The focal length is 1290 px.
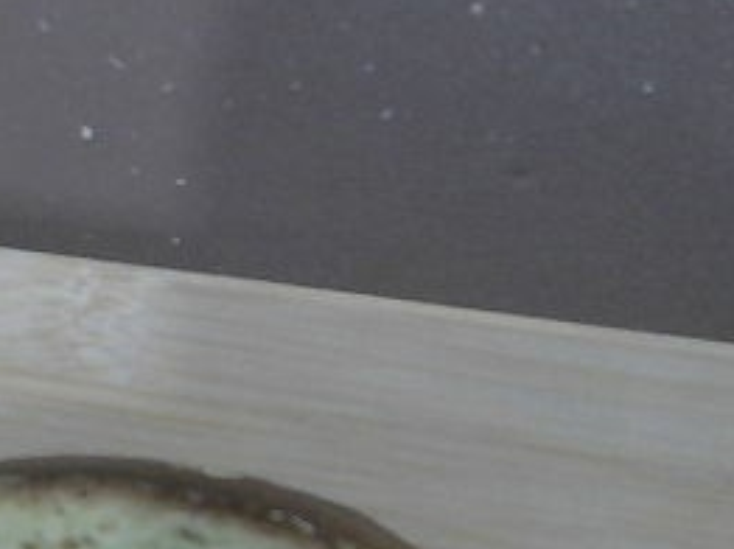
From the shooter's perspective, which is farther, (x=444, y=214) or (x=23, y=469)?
(x=444, y=214)

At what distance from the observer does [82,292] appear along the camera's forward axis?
17.8cm

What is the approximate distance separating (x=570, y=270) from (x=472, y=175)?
0.020 meters

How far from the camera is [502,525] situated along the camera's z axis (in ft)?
0.555

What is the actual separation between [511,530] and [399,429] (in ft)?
0.064

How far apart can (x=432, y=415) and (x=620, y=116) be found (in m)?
0.053

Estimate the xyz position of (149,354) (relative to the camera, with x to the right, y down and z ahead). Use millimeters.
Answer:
(-30, 11, 176)

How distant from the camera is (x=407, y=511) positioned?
17.0 cm

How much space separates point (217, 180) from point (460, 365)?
0.049 m

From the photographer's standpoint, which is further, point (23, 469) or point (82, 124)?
point (82, 124)

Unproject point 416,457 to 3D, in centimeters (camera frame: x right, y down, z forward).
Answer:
(0.6, 2.4, 17.1)

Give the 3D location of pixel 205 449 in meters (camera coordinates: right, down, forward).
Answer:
(-0.022, 0.024, 0.174)

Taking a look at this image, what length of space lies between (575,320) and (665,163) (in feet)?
0.084

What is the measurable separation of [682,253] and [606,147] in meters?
0.019

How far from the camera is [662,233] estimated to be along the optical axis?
0.187m

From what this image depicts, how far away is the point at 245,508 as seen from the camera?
0.154 m

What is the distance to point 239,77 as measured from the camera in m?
0.196

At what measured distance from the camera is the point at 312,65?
0.195 meters

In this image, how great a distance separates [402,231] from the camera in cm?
19.1

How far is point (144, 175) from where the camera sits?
0.195 meters
